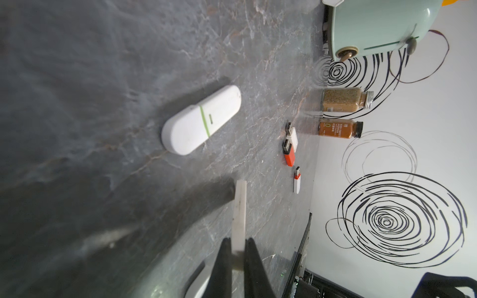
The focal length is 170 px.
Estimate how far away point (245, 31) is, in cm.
11.7
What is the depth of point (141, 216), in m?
0.072
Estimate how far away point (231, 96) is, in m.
0.101
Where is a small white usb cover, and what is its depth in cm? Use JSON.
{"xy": [191, 126], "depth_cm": 7.8}
